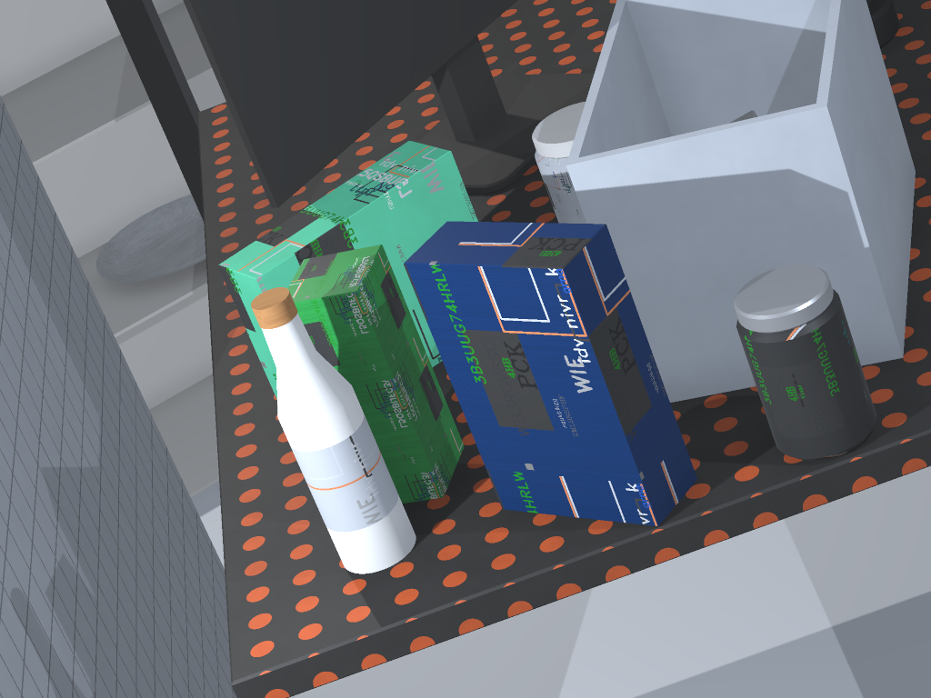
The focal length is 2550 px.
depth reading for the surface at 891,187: 204 centimetres
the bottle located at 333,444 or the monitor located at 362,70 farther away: The monitor
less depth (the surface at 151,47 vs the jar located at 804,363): The jar located at 804,363
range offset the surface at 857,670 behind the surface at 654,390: 101 centimetres
